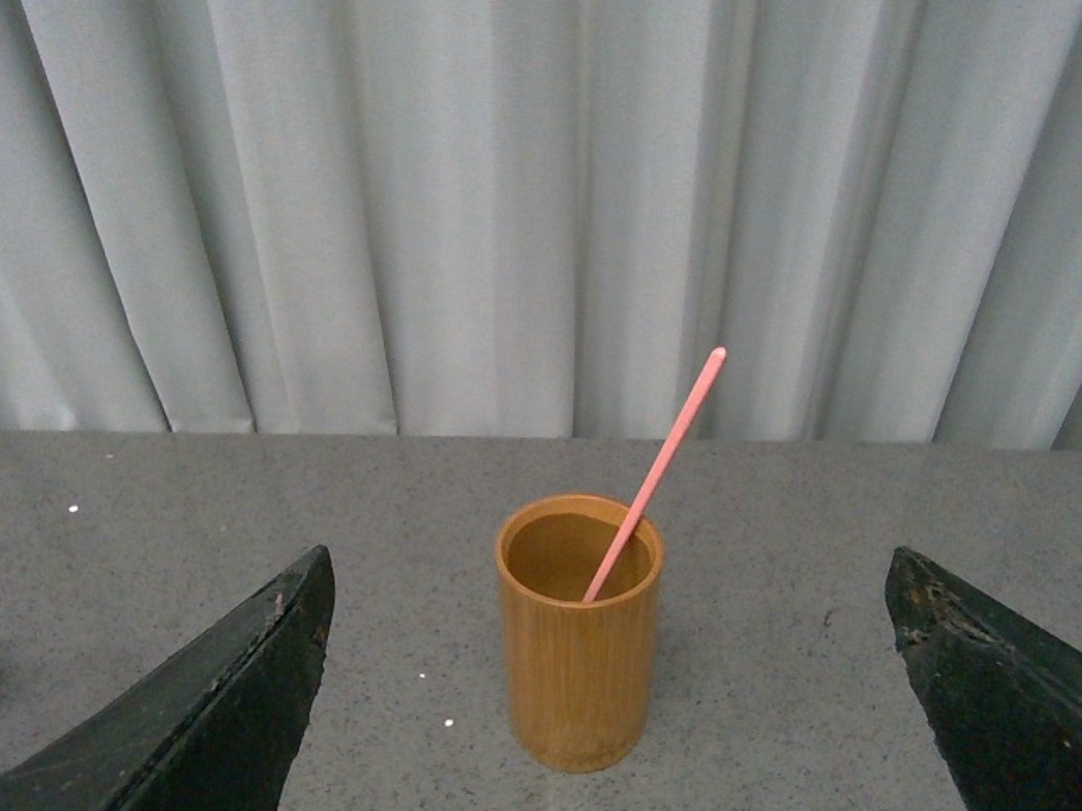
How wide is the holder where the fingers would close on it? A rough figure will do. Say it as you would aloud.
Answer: Seven centimetres.
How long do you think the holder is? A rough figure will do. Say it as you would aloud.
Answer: Fifteen centimetres.
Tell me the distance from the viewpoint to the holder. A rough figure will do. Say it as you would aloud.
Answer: Thirty-one centimetres.
